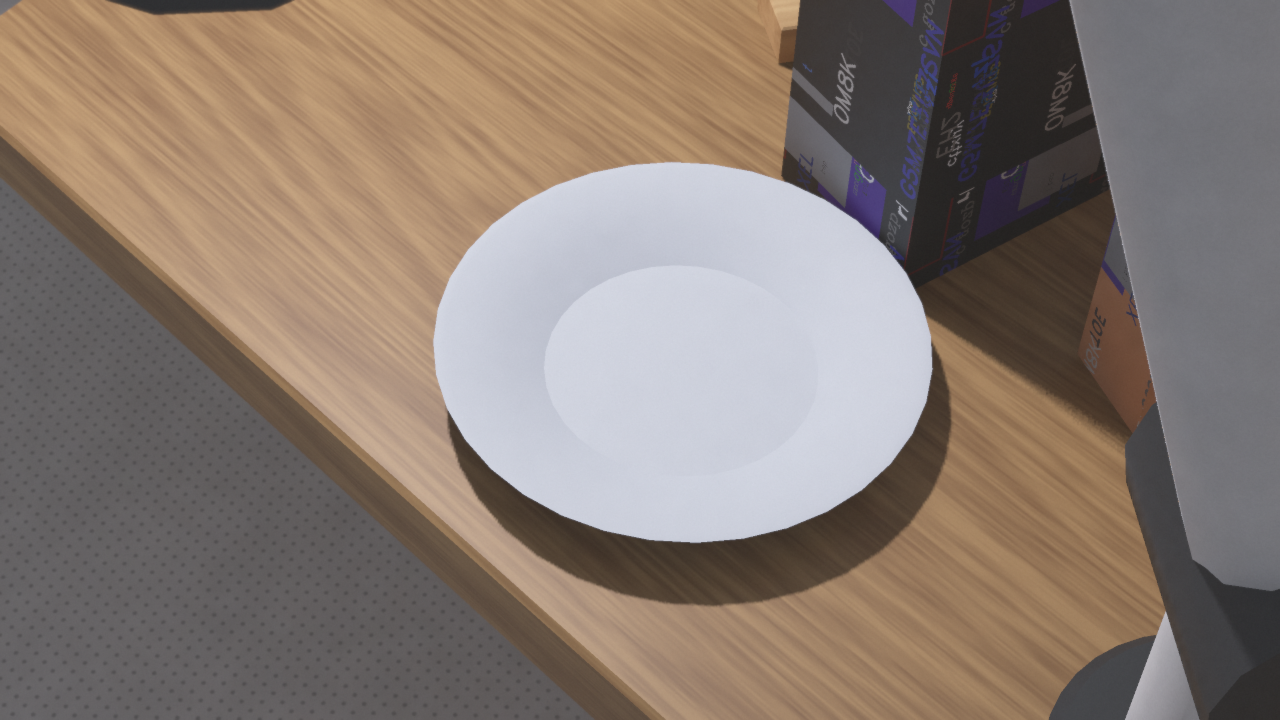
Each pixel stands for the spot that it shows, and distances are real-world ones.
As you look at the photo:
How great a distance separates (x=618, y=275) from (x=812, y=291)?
0.199ft

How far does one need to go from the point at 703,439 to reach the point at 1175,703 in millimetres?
186

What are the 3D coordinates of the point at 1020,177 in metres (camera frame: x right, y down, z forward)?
(0.118, -0.056, 0.684)

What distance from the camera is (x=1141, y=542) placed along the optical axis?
63.3 centimetres

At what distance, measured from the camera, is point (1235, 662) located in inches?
17.53

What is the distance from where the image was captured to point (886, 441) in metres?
0.63

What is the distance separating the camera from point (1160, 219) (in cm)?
36.4

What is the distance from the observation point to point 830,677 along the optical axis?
0.60 m

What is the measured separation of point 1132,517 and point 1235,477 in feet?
0.74

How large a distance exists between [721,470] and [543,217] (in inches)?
4.13

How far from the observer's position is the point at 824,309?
2.220ft

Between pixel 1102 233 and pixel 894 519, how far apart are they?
137mm

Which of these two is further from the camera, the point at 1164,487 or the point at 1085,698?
the point at 1085,698

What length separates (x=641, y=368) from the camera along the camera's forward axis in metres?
0.67

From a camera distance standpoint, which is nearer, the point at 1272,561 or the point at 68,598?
the point at 1272,561

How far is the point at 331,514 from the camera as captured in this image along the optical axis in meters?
1.47

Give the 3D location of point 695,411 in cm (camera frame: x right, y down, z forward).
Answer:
(1.6, 1.5, 65.5)

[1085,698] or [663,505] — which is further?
[663,505]

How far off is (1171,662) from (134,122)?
39.8 cm

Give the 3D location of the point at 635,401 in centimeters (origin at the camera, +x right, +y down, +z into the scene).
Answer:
(-0.1, 1.2, 65.6)

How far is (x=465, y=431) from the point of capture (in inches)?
24.84

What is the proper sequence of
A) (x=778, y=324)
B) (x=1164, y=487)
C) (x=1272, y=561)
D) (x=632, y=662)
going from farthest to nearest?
(x=778, y=324) → (x=632, y=662) → (x=1164, y=487) → (x=1272, y=561)

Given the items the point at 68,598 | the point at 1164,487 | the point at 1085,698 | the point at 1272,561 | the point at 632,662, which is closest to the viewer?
the point at 1272,561
